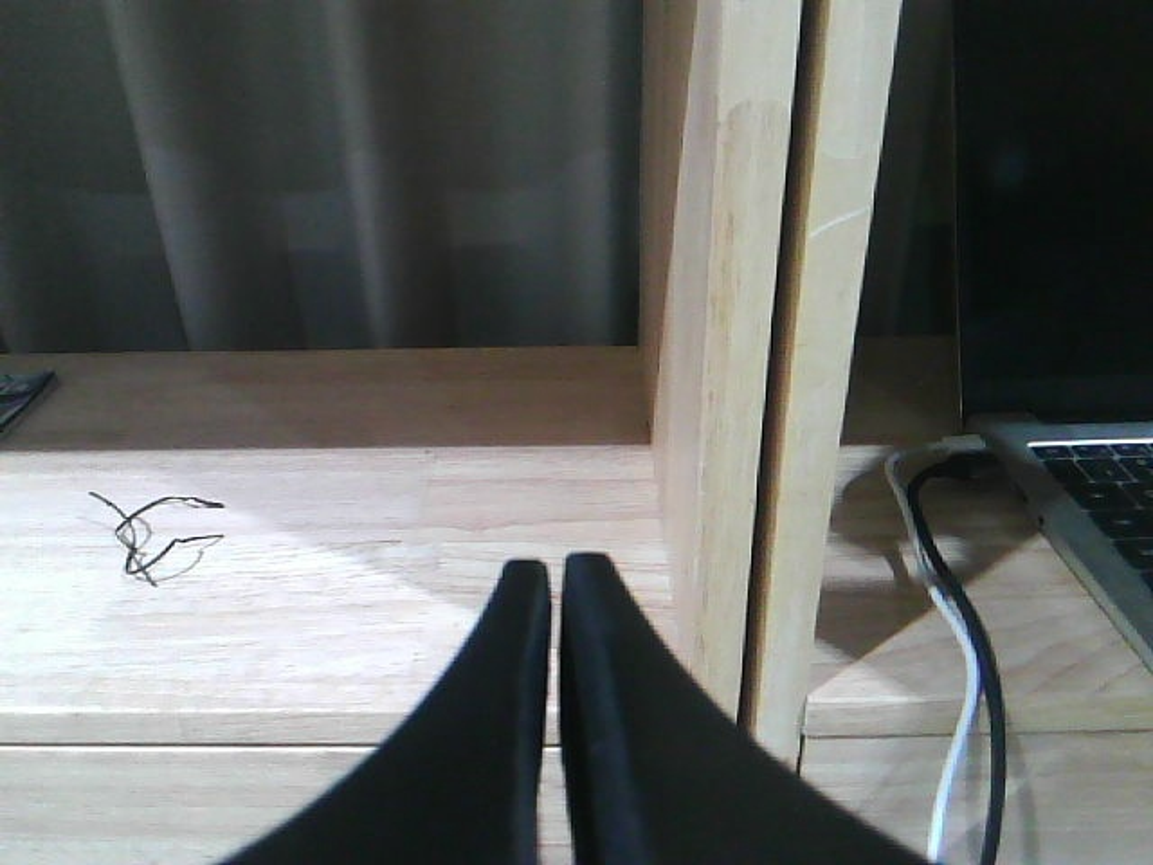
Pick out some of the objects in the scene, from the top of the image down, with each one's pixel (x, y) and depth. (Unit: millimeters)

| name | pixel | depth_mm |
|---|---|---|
| laptop | [1053, 98] | 442 |
| black cable | [136, 564] | 381 |

